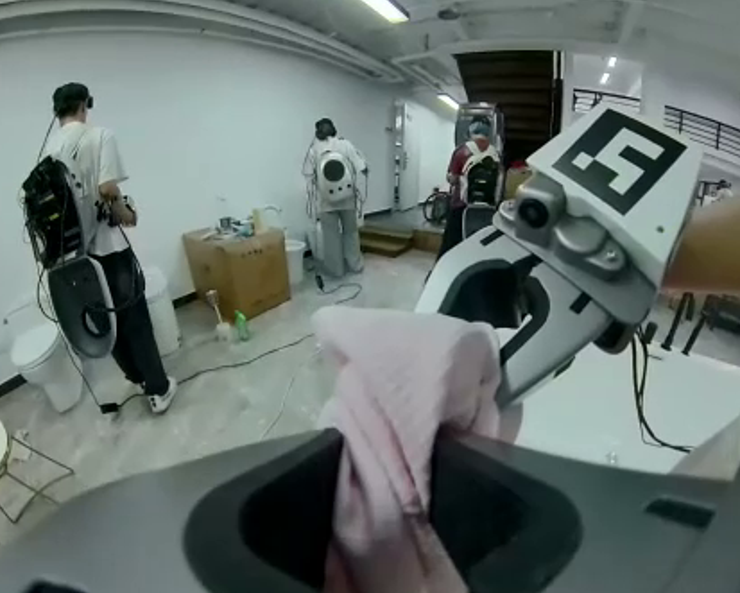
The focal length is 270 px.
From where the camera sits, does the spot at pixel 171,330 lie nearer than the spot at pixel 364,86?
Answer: Yes.
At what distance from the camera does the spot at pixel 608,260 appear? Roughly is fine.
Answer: Approximately 0.1 meters.
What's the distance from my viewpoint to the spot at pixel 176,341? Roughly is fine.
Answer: Approximately 1.7 meters.
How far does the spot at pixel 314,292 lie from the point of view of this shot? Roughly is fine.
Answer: Approximately 2.6 meters.
